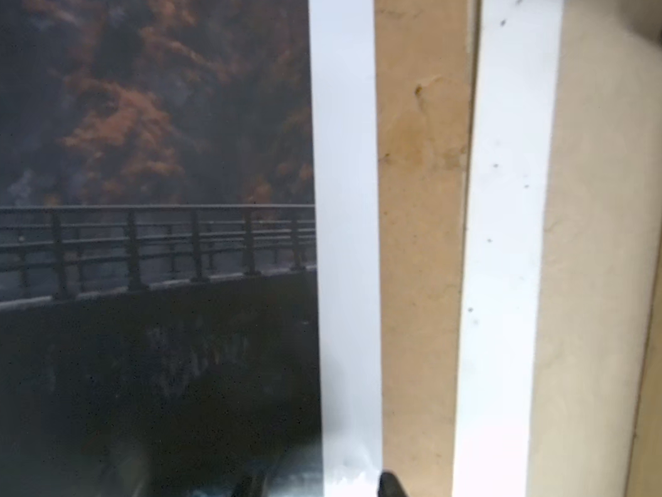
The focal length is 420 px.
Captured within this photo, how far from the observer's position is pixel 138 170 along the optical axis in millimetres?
97

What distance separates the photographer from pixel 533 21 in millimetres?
119

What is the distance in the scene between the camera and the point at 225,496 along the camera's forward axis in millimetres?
106

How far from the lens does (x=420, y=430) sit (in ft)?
0.388

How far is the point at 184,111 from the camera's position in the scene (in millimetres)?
98

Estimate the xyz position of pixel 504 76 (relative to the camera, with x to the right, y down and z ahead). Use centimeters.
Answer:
(4.7, -4.4, 11.8)

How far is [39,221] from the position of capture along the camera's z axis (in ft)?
0.304

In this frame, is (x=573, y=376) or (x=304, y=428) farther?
(x=573, y=376)

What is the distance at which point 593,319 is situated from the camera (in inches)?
5.14

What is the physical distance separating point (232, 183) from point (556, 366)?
10.8 centimetres

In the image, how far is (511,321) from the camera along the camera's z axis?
0.405 ft

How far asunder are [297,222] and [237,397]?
4.4 cm

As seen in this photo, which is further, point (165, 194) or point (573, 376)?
point (573, 376)

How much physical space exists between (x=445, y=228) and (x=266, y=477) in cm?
7.8

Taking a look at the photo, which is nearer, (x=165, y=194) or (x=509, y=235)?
(x=165, y=194)

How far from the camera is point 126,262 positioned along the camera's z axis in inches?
3.83

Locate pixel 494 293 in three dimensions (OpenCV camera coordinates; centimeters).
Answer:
(4.6, 1.2, 12.2)

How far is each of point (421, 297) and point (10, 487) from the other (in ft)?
0.356

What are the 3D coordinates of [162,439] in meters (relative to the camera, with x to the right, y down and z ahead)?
(-0.042, 0.044, 0.101)

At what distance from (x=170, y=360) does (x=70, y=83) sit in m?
0.063

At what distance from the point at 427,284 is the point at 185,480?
78 mm
